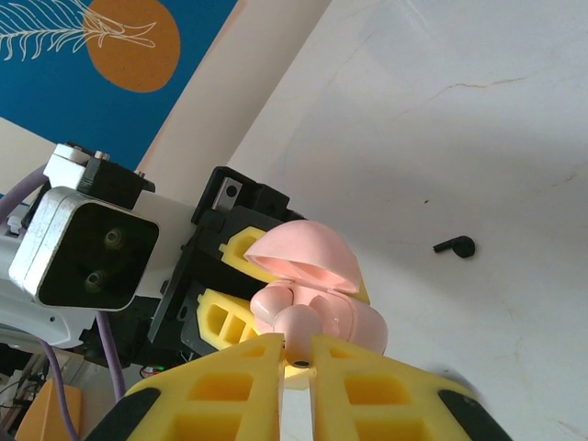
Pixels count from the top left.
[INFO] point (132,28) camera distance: 61.4 cm
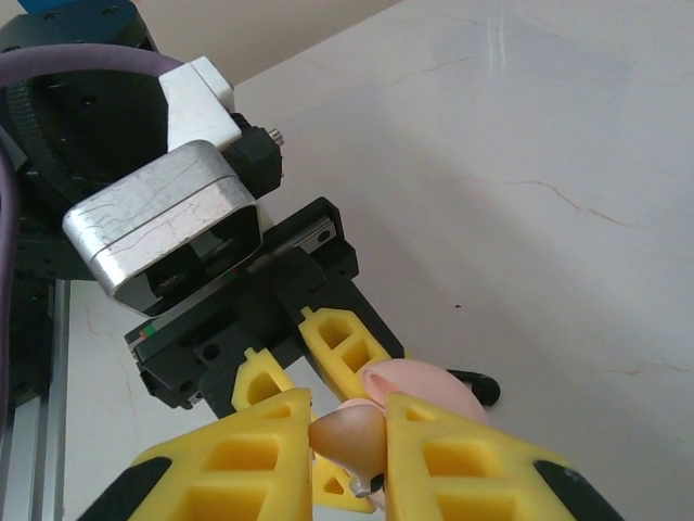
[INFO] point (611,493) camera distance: 20.5 cm
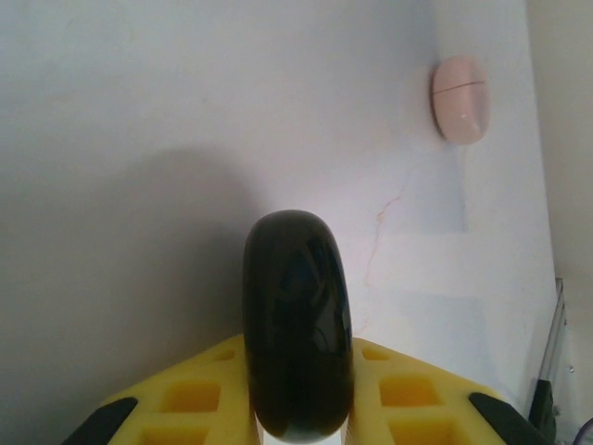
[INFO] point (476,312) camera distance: 24.7 cm
